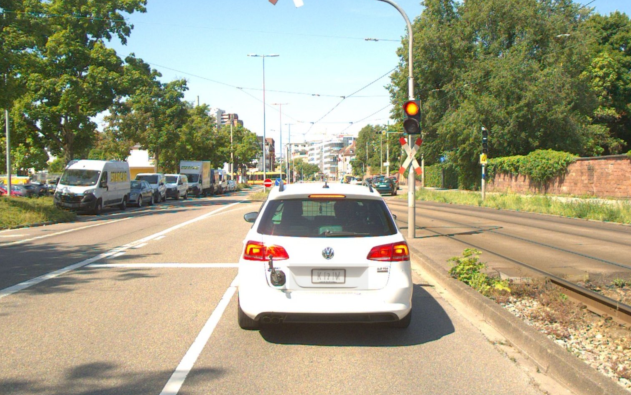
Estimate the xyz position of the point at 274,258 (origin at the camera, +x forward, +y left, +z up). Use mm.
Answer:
(6106, 373, -521)

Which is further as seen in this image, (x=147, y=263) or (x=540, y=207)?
(x=540, y=207)

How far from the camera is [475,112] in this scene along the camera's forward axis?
5363 centimetres

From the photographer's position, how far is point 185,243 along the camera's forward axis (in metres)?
16.1

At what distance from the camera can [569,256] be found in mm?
11610

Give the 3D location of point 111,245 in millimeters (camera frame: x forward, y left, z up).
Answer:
(15555, 4683, -1046)

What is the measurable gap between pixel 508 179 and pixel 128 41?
2776 cm

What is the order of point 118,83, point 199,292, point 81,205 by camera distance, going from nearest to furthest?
point 199,292 → point 81,205 → point 118,83

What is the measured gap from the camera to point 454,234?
1651 cm

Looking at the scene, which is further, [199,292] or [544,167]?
[544,167]

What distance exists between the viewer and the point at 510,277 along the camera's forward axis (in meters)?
9.46

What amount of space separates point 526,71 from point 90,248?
4414 centimetres

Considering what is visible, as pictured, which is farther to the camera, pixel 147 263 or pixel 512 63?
pixel 512 63

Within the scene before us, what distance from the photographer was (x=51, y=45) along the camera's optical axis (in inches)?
1318

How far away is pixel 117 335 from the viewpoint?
22.0ft

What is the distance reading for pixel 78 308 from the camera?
8.10m

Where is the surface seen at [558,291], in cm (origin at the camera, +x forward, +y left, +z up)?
(858, -309, -113)

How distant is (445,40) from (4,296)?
170 feet

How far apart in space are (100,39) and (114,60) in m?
3.40

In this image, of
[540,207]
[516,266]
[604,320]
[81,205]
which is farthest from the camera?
[81,205]

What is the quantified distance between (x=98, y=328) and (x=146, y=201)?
33861 millimetres

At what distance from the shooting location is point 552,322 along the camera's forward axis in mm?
6778

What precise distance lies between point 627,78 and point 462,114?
3537cm
